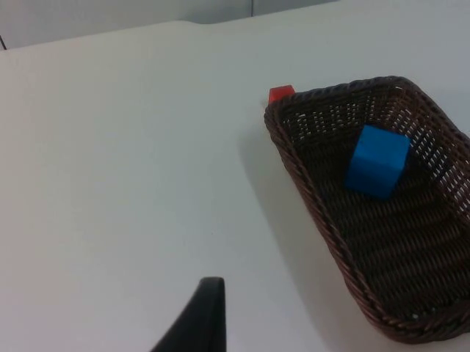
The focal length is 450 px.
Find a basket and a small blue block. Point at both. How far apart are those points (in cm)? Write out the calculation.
Basket: pixel (400, 248), depth ≈ 45.2 cm
Small blue block: pixel (379, 158), depth ≈ 45.5 cm
Difference in the image plane ≈ 9.3 cm
Depth difference = 45.5 - 45.2 = 0.3 cm
Straight-line distance = sqrt(difference in the image plane^2 + depth difference^2) = sqrt(9.3^2 + 0.3^2) = 9.3 cm
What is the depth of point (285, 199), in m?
0.501
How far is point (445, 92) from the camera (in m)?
0.630
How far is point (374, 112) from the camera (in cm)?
55.2
